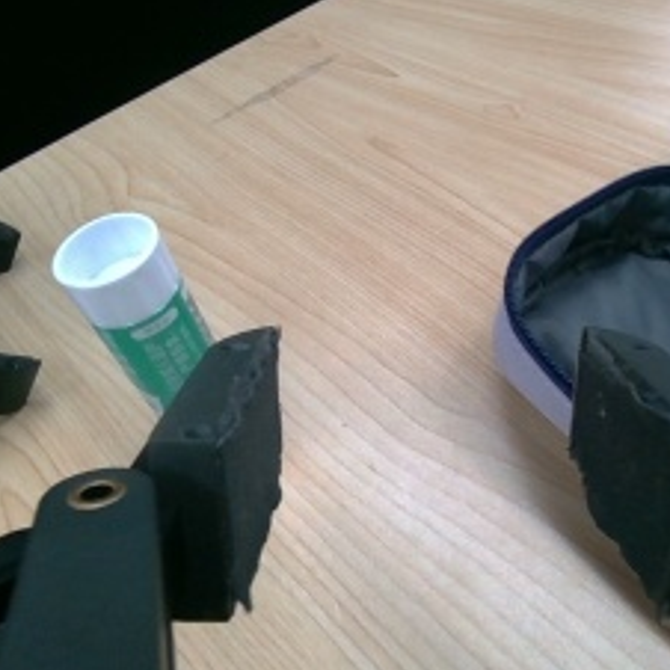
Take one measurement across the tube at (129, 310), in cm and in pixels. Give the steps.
Actual span ≈ 2.4 cm
Edges: (98, 335), (178, 274)
Span in pixels = sqrt((178 - 98)^2 + (335 - 274)^2) = 101 px
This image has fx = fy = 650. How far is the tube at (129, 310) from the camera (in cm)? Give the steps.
Distance from the camera = focal length * actual span / span in pixels = 650 * 2.4 / 101 = 15.4 cm
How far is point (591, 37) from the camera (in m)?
0.36
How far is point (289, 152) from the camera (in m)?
0.33
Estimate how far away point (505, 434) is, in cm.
20.8
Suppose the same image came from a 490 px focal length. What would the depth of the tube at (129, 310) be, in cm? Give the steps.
Distance from the camera = focal length * actual span / span in pixels = 490 * 2.4 / 101 = 11.6 cm
